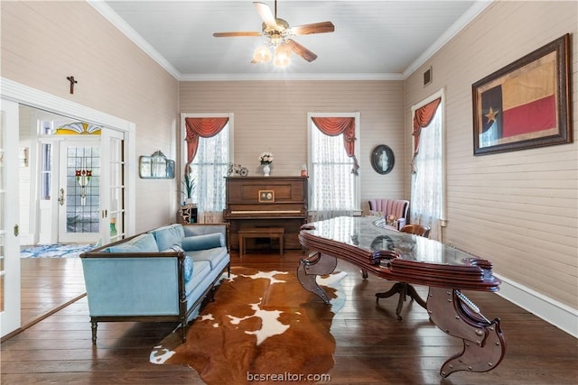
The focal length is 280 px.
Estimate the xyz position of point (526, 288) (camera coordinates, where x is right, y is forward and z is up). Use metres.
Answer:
(2.51, 2.98, -1.02)

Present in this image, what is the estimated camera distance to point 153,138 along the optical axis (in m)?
5.01

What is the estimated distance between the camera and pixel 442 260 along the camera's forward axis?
188 cm

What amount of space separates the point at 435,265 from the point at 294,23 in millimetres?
3770

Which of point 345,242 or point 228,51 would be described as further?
point 228,51

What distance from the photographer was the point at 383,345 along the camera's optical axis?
90.7 inches

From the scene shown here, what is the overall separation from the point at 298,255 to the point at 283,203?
100 cm

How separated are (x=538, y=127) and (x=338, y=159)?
3494mm

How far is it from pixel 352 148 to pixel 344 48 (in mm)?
1923

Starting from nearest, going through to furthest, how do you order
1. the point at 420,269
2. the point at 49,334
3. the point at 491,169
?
the point at 420,269 → the point at 49,334 → the point at 491,169

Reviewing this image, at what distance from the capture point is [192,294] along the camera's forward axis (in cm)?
258

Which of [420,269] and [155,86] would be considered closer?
[420,269]

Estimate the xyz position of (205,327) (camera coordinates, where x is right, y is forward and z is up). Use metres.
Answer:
(-0.76, 2.59, -1.24)

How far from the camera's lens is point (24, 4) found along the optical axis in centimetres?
256

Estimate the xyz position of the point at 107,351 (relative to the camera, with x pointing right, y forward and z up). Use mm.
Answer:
(-1457, 2266, -1272)

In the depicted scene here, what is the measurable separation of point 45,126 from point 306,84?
5792 millimetres

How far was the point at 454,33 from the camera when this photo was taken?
164 inches

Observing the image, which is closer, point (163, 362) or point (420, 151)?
point (163, 362)

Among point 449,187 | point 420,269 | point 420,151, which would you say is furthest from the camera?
point 420,151

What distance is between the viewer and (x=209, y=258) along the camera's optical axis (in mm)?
3254

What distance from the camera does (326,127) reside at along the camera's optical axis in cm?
595

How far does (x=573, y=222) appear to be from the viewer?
8.14 feet

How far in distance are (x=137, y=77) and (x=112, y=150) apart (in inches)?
52.0
